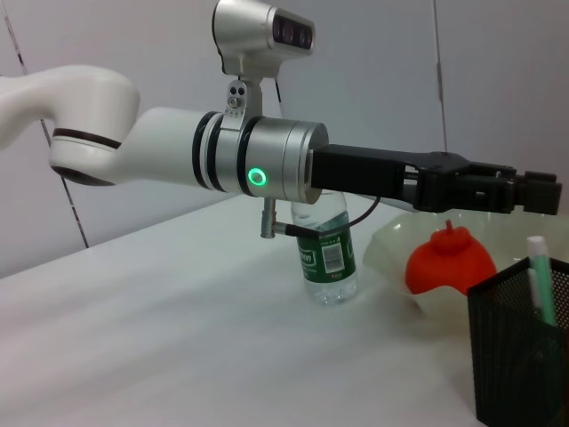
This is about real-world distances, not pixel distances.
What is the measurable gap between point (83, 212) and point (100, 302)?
0.250 metres

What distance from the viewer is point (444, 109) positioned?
2.173ft

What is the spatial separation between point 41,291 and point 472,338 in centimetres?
61.0

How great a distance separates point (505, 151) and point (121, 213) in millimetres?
619

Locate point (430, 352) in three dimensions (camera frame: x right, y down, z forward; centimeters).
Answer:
(12.5, 12.3, 48.3)

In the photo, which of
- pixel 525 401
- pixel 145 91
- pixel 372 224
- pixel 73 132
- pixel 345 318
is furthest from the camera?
pixel 145 91

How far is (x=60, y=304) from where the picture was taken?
711 millimetres

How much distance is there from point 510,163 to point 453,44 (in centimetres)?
14.8

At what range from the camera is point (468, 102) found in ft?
2.053

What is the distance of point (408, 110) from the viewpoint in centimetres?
71.9

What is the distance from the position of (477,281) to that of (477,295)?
169mm

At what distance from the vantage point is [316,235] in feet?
1.790

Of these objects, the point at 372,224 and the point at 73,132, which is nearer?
the point at 73,132

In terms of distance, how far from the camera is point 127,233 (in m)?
0.934

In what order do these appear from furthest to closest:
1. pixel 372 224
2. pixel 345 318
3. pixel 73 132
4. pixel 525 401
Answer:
pixel 372 224
pixel 345 318
pixel 73 132
pixel 525 401

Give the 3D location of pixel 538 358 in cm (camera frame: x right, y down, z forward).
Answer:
(15.1, 8.8, 33.2)

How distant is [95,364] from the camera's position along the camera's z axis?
562mm

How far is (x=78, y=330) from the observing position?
2.090 feet

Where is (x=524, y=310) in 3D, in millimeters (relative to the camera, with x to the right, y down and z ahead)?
(171, 70, 397)

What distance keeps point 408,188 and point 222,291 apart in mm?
346

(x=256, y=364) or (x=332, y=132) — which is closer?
(x=256, y=364)

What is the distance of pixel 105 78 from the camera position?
0.465 metres

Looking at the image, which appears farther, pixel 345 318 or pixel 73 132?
pixel 345 318
